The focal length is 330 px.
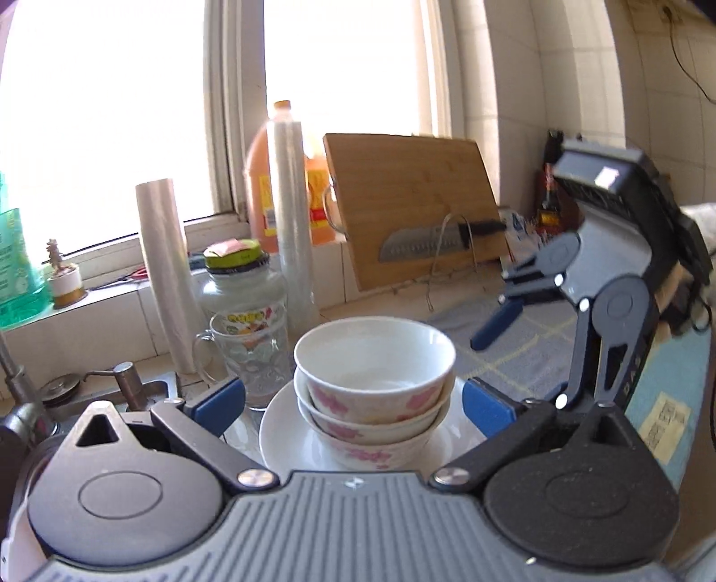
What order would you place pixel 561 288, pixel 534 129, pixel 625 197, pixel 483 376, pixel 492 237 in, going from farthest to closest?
1. pixel 534 129
2. pixel 492 237
3. pixel 483 376
4. pixel 561 288
5. pixel 625 197

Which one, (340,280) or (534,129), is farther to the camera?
(534,129)

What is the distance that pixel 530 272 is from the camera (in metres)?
0.24

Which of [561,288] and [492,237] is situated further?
[492,237]

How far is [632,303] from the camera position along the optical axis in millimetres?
131

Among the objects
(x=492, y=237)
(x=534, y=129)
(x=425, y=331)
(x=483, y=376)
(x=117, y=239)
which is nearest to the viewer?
(x=425, y=331)

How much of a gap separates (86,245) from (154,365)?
0.909ft

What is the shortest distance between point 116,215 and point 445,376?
591 millimetres

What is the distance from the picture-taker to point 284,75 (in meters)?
0.54

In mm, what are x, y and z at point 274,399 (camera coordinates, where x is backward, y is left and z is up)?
(-265, 67, -83)

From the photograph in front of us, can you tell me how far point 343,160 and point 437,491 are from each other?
48.7cm

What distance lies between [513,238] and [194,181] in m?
0.66

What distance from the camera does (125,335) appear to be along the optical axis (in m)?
0.40

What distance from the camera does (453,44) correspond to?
0.63 m

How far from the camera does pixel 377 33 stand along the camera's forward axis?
1.961 ft

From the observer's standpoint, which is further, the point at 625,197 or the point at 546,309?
the point at 546,309

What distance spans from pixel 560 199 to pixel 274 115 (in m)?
0.67

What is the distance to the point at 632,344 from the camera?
119mm

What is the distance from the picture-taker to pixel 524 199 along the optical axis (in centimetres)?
76.5

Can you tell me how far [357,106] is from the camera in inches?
25.38

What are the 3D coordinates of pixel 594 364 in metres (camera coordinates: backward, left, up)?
(-0.145, -0.130, -0.035)

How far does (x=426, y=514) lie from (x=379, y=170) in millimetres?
515

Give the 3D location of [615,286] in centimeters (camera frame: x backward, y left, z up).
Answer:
(-14.9, -15.0, 0.8)
